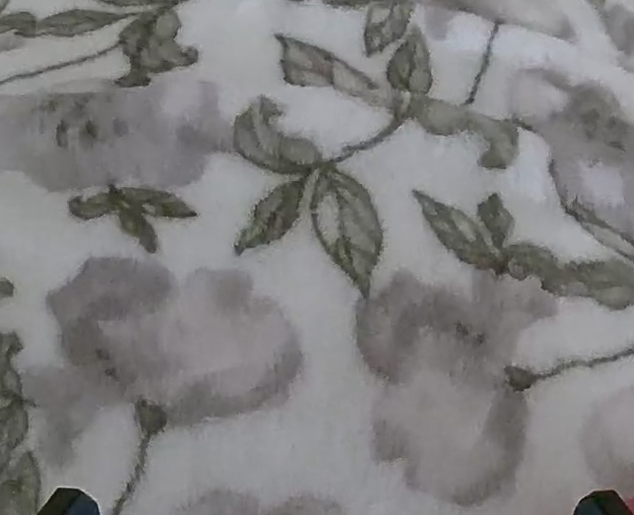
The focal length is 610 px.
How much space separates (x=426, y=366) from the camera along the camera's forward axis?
0.528ft

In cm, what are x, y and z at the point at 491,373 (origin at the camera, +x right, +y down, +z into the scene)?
(4.9, 3.2, 16.2)

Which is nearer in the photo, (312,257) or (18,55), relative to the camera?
(312,257)

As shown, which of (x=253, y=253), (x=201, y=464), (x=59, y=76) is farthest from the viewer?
(x=59, y=76)

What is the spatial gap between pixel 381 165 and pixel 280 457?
0.091 m

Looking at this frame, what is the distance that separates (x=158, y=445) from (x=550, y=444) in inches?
4.21

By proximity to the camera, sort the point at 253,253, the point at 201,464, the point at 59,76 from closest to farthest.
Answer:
the point at 201,464 → the point at 253,253 → the point at 59,76

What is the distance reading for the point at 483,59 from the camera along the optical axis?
0.210 m

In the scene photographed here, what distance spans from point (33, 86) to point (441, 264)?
14.6 centimetres

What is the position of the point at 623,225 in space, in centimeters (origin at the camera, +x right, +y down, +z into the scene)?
(10.4, -1.3, 18.7)

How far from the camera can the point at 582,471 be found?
0.153 m

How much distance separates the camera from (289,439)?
0.148 meters

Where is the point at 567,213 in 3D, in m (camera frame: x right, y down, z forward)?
(0.081, -0.016, 0.186)

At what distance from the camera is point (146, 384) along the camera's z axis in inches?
5.89

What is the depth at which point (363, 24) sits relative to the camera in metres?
0.211

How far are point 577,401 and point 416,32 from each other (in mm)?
140

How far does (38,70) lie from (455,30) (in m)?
0.151

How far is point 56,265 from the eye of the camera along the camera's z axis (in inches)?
6.28

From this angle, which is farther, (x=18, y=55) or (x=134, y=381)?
(x=18, y=55)

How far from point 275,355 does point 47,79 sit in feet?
0.406

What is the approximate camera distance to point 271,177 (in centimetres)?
17.9

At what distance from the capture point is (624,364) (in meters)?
0.168

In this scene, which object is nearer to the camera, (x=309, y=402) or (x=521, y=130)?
(x=309, y=402)
